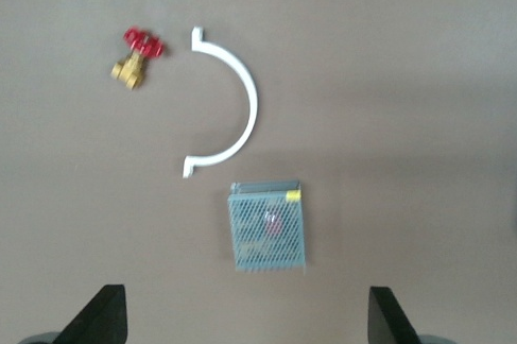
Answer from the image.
[INFO] the white curved bracket left or right of hand: Left.
[INFO] TCP to the white curved bracket along tool axis: 383 mm.
[INFO] hand-cam up/down offset from the gripper's centerline to the white curved bracket: 166 mm up.
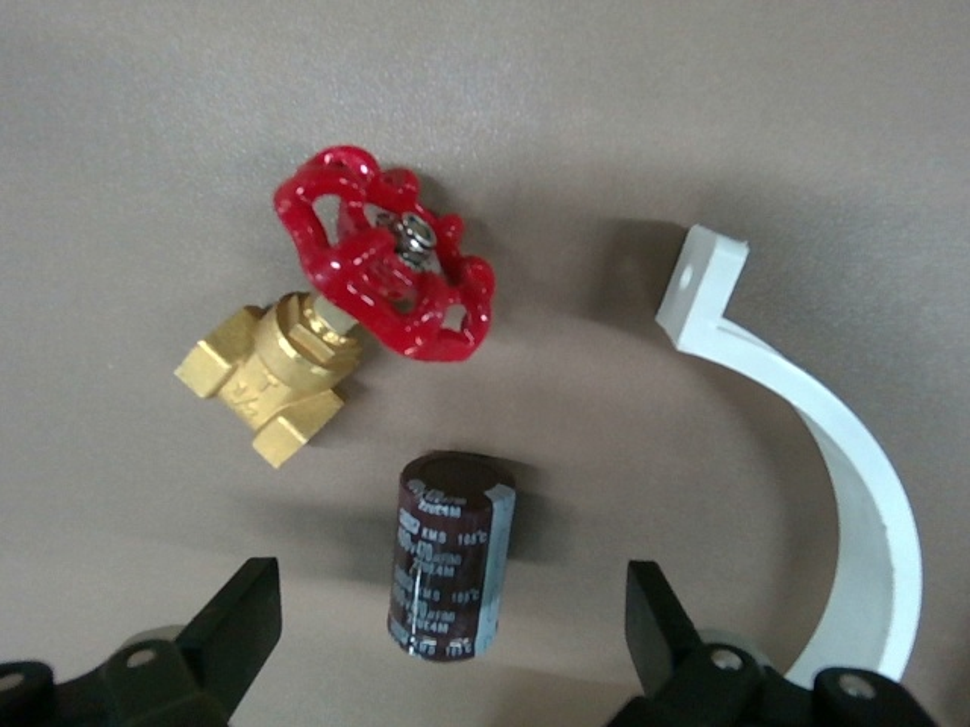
[INFO] the white curved bracket left or right of hand: Right.
[INFO] hand-cam up/down offset from the gripper's centerline to the capacitor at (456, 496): 34 mm up.
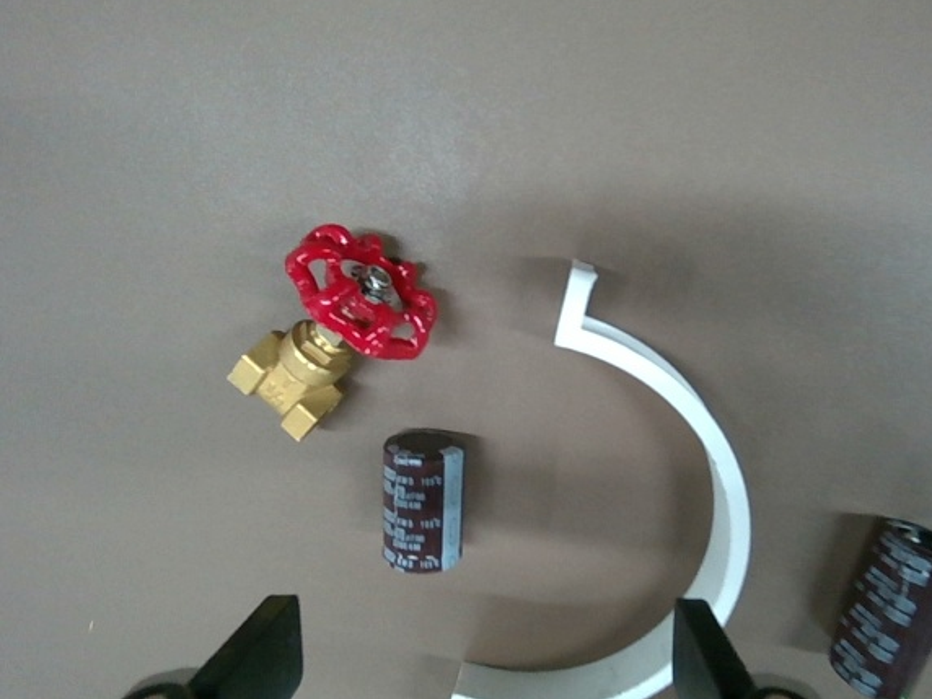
[INFO] the white curved bracket left or right of hand: Right.
[INFO] hand-cam up/down offset from the gripper's centerline to the brass valve at (295, 369): 66 mm up.
